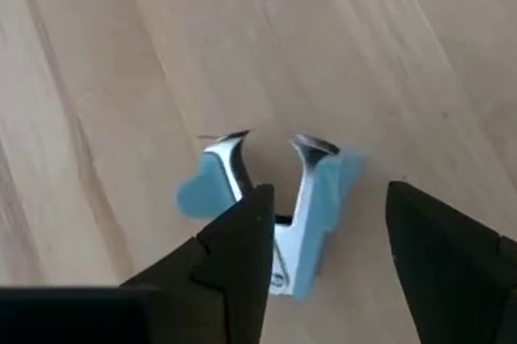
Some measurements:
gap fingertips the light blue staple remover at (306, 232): 1.9 centimeters
